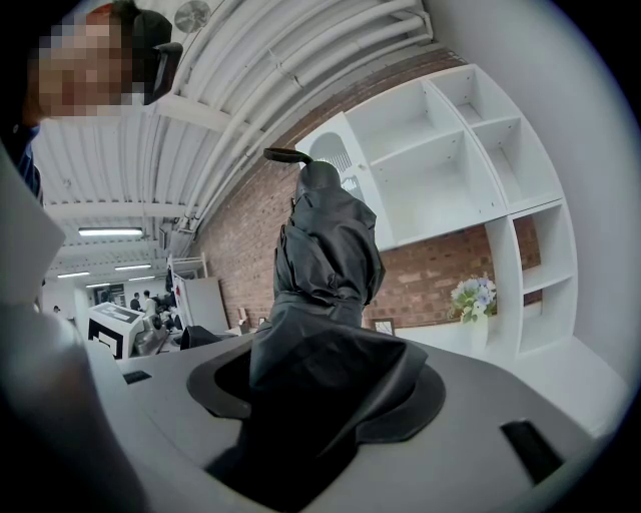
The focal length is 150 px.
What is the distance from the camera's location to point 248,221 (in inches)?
58.38

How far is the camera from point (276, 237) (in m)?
1.25

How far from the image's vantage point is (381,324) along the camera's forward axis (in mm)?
731

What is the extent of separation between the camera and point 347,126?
1.692ft

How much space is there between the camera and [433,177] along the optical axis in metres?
0.55

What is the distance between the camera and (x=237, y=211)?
1.61 meters

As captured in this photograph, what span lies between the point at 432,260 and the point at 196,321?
2.47 metres

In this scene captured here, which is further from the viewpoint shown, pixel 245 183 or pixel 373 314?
pixel 245 183

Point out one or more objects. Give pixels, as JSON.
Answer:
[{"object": "hooked handle", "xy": [285, 155]}]

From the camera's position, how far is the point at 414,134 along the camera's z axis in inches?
21.95

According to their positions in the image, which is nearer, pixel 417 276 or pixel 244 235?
pixel 417 276

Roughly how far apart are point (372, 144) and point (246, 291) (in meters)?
1.74

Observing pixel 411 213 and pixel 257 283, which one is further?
pixel 257 283

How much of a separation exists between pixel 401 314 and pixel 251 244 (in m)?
1.42

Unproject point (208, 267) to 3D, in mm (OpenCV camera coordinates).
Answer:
(-1923, 143, 2327)

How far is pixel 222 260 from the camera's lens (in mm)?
1927

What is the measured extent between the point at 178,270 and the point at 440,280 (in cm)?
348.8

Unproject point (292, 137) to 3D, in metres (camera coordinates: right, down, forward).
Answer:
(-0.215, -1.031, 1.080)
